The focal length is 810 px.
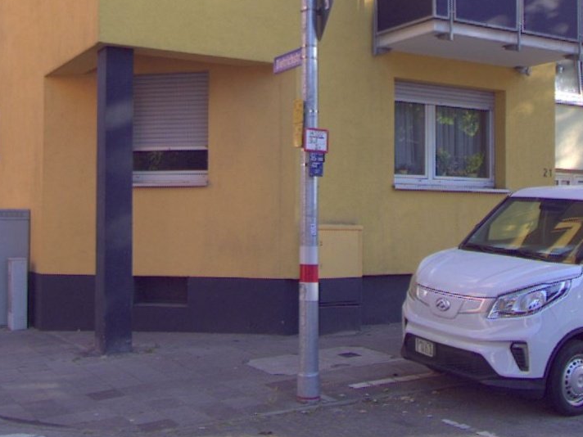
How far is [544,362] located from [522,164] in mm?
6207

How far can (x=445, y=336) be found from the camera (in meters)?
6.95

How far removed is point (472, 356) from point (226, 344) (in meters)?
3.81

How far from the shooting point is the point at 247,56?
32.1 feet

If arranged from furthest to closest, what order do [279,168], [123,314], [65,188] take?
1. [65,188]
2. [279,168]
3. [123,314]

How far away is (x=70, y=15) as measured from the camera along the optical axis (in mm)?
9457

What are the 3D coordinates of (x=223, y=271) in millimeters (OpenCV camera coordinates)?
(-868, 652, 10327)

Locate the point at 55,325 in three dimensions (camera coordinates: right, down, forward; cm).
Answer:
(-321, 139, 1088)

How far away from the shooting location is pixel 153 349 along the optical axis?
9176 millimetres

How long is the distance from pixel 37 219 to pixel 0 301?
1379mm

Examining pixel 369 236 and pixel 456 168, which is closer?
pixel 369 236

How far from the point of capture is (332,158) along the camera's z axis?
1043 cm

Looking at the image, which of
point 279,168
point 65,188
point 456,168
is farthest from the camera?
point 456,168

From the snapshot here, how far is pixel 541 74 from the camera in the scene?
12.5 meters

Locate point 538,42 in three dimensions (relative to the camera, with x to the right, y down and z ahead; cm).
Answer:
(328, -226, 1076)

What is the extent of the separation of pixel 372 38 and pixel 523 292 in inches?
192

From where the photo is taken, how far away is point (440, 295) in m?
7.09

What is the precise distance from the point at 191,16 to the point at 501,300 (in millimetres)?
4999

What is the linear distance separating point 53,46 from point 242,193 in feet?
9.88

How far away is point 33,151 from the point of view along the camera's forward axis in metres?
11.1

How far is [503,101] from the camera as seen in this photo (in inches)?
475

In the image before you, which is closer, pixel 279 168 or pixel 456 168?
pixel 279 168

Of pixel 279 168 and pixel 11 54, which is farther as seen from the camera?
pixel 11 54
